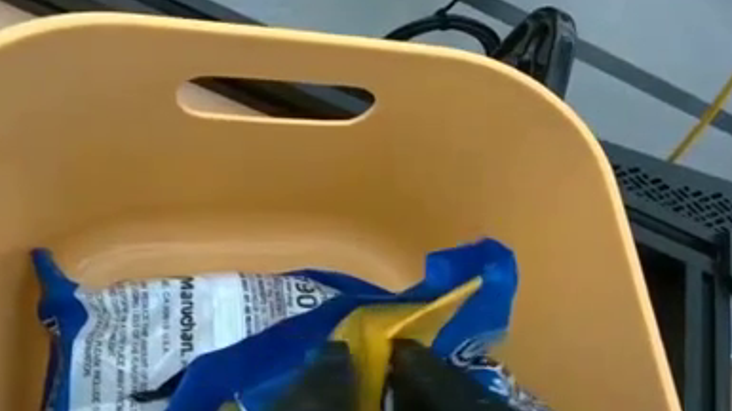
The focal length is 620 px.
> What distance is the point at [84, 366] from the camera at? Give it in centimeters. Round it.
12 centimeters.
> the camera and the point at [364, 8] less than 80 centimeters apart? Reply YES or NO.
NO.
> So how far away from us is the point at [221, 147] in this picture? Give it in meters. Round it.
0.15 meters.
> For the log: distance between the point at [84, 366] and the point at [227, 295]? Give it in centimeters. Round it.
3 centimeters.
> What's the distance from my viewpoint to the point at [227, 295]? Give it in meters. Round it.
0.14 meters.
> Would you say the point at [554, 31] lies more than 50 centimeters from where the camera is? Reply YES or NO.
NO.
